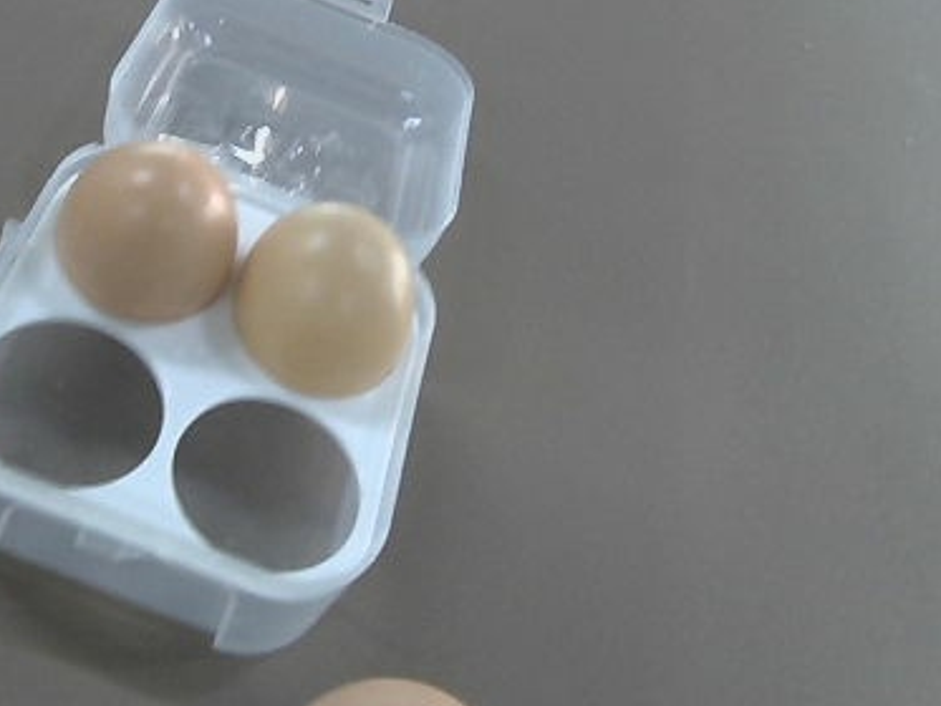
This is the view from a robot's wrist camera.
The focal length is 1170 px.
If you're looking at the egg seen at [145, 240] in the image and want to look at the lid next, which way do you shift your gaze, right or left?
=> right
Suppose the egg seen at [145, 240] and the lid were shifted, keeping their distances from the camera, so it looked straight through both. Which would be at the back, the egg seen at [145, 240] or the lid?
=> the lid
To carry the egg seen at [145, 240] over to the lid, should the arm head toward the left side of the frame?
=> no
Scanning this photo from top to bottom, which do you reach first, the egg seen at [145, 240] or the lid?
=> the lid
